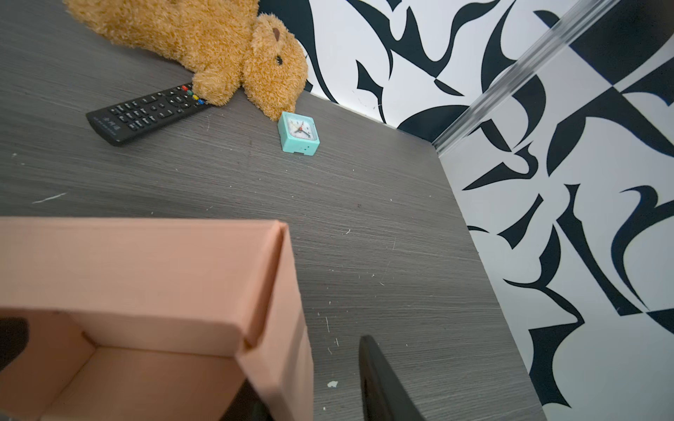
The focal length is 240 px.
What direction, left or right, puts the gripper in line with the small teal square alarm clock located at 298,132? Left
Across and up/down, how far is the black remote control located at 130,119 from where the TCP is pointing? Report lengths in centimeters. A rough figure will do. 22 centimeters left; 6 centimeters up
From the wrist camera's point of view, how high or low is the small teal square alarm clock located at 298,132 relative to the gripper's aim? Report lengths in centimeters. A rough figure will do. 2 centimeters up
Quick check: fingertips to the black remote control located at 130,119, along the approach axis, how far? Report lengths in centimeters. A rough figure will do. Roughly 24 centimeters
